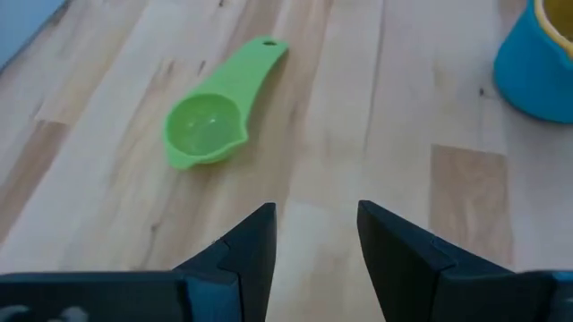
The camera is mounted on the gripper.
If paper is unrolled rightward across the image from beyond both, which of the green measuring cup @ (206, 133) or the blue cup @ (534, 61) vanishes under it second? Return JSON. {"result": "the blue cup"}
From the camera's perspective, should a hand pushing the green measuring cup @ (206, 133) sideways away from the gripper start on its left or right side? Return JSON. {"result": "right"}
Reading the picture as a north-up map, is the blue cup @ (534, 61) further south than the green measuring cup @ (206, 133)? Return JSON. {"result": "no"}
